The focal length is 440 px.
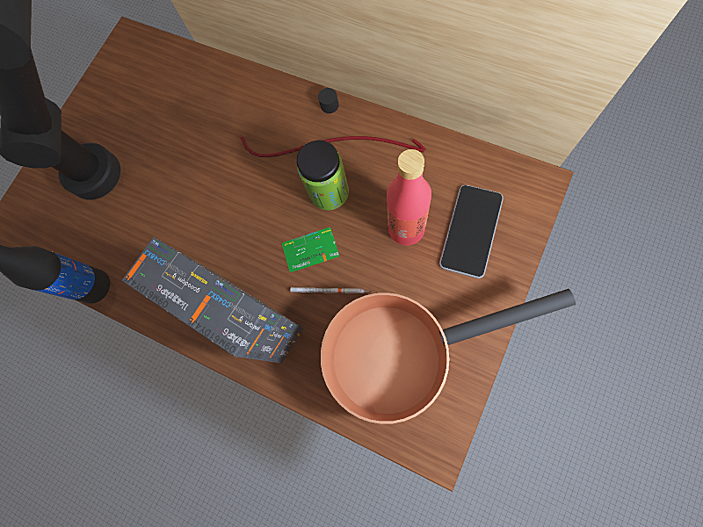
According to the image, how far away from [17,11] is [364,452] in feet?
4.04

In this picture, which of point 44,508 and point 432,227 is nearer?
point 432,227

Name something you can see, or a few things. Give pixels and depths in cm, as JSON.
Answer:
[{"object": "bottle", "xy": [409, 199], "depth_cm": 56.4}, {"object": "pencil", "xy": [329, 290], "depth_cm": 70.8}, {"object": "box", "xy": [212, 304], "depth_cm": 50.5}]

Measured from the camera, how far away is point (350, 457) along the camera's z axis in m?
1.30

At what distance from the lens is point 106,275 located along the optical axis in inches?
29.73

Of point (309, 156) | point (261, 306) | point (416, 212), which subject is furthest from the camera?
point (309, 156)

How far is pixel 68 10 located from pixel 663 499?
2698 mm

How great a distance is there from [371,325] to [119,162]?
0.55 metres

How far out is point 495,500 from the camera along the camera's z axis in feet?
4.05

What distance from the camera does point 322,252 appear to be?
73.1 centimetres

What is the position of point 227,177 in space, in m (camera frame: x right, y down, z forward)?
(-0.219, -0.151, 0.784)

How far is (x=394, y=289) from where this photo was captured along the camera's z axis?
70.5 cm

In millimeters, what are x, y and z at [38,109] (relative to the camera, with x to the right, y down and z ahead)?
(-423, -208, 600)

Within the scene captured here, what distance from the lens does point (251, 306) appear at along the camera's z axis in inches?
19.69

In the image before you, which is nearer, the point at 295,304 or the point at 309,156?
the point at 309,156

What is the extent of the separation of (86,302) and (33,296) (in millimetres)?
1024

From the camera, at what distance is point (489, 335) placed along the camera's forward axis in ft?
2.21

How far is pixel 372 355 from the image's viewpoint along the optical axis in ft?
2.23
